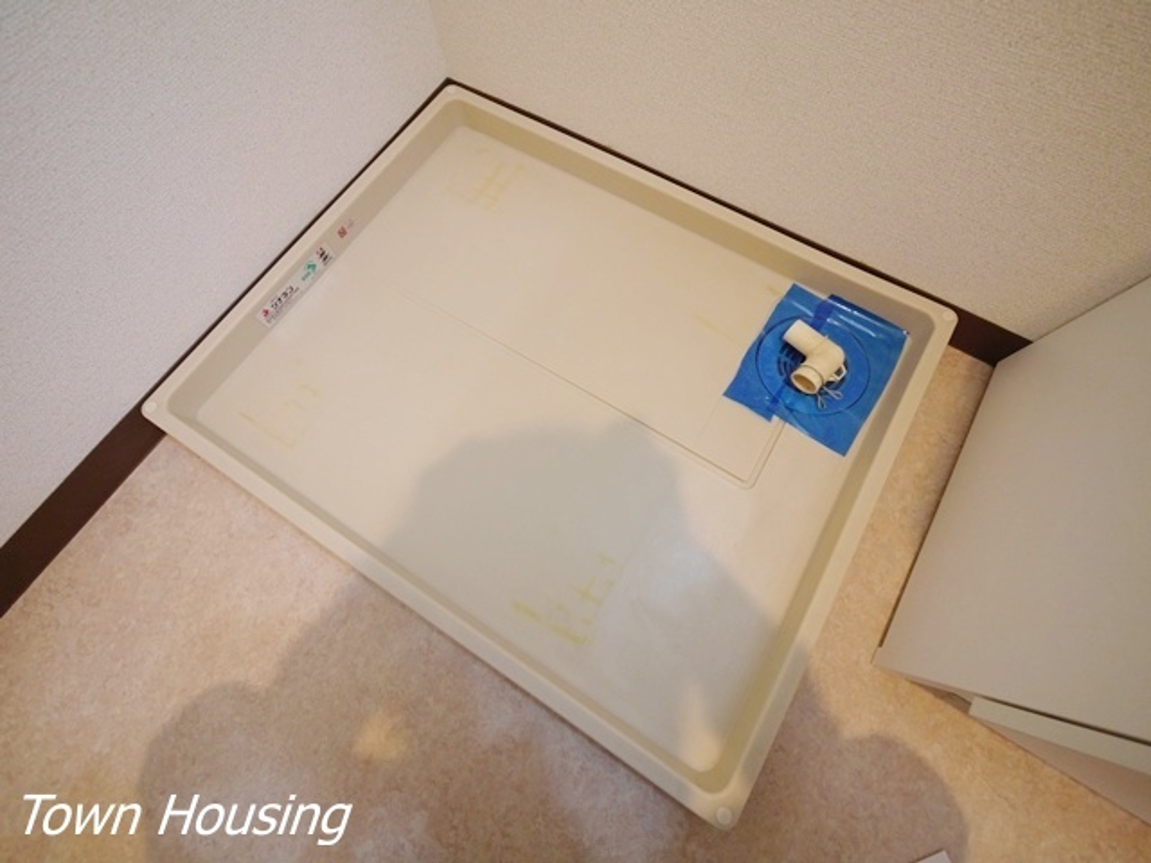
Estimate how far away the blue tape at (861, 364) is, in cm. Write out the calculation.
Edges: (756, 336), (880, 398)
True size: about 17.8 cm
Size in pixels = sqrt((880 - 756)^2 + (398 - 336)^2) = 139 px
Focal length: about 470 px
Depth = focal length * true size / size in pixels = 470 * 17.8 / 139 = 60.2 cm
